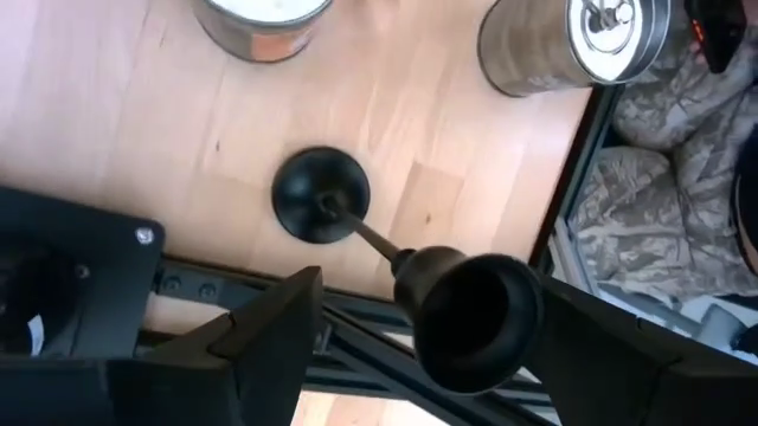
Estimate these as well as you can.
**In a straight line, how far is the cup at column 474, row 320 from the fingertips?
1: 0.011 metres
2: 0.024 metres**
2

